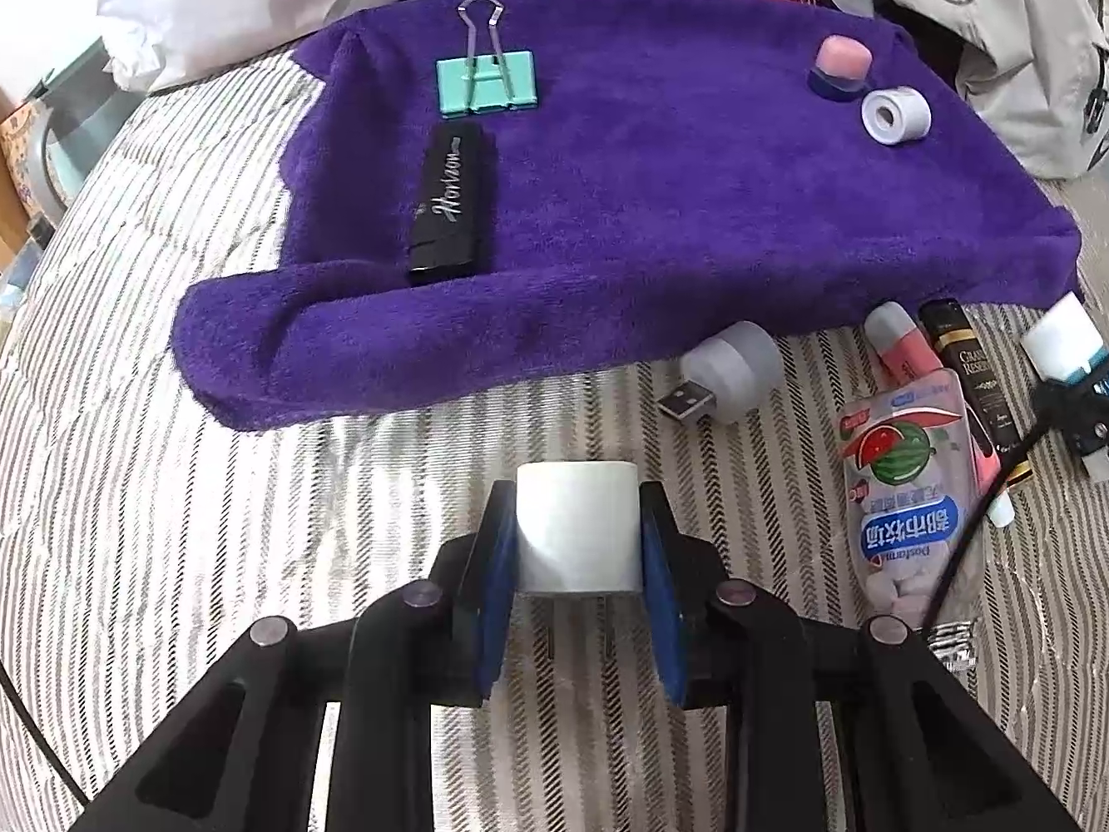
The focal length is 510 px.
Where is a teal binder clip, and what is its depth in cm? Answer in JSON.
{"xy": [487, 76], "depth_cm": 19.5}
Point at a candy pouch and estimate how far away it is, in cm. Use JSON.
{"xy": [909, 497], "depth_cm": 10.5}
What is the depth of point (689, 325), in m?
0.138
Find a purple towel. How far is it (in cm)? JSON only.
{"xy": [668, 189], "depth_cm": 18.4}
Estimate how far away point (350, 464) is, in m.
0.133
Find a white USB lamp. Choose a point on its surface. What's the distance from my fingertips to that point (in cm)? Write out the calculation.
Where the fingertips would meet: pixel (575, 499), depth ≈ 13.1 cm
White USB lamp: pixel (722, 368), depth ≈ 13.0 cm
Forward = object depth - fingertip depth = 13.0 - 13.1 = -0.1 cm
Right of the fingertips ≈ 3.8 cm
Down from the fingertips ≈ -3.4 cm
Distance = √(forward² + right² + down²) = √((-0.1)² + 3.8² + (-3.4)²) = 5.1 cm
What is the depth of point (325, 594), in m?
0.114
